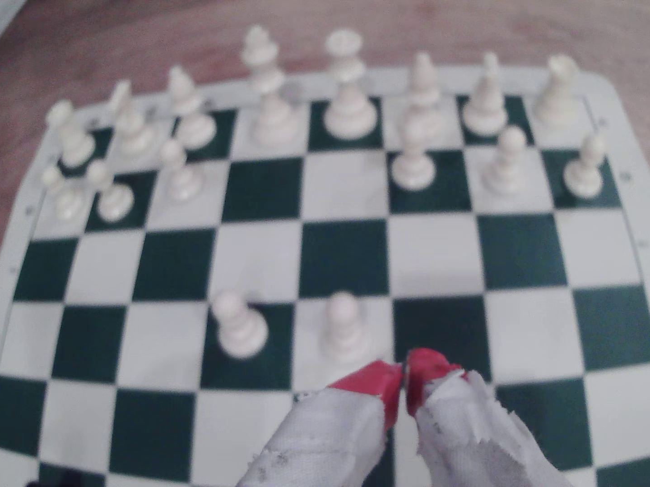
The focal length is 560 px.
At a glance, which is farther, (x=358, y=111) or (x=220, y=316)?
(x=358, y=111)

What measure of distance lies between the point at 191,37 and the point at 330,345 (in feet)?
0.691

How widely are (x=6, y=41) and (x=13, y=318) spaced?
279 millimetres

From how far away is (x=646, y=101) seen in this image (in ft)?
0.804

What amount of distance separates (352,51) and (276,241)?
88 millimetres

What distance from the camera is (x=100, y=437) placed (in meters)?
0.188

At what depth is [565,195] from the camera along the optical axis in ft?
0.720

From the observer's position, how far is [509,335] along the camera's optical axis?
193 millimetres

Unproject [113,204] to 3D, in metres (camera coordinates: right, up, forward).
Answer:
(-0.096, 0.018, 0.234)

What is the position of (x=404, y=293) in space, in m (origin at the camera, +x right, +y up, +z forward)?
(0.029, -0.019, 0.206)

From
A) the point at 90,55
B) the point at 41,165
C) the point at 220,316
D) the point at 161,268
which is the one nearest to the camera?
the point at 220,316

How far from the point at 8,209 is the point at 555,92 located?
28.3 centimetres

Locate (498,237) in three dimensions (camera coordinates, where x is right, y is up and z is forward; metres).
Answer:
(0.068, 0.002, 0.214)

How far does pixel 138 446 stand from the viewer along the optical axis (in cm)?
18.6

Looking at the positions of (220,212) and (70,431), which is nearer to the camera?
(70,431)

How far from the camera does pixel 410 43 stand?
0.916 ft

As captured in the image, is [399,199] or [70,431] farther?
[399,199]

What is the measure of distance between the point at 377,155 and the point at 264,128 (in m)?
0.053

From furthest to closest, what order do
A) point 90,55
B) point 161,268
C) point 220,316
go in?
point 90,55, point 161,268, point 220,316

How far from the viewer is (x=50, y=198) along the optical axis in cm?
25.1

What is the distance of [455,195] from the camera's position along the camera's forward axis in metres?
0.226

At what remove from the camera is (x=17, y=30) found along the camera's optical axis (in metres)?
0.363

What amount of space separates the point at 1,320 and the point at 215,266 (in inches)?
4.51
